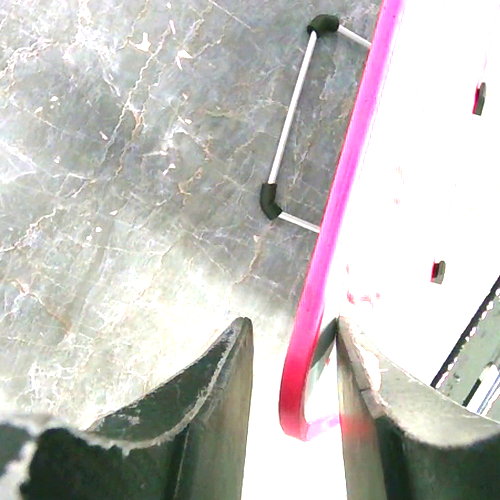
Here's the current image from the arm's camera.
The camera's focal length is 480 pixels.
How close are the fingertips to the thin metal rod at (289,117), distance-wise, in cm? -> ~23.3 cm
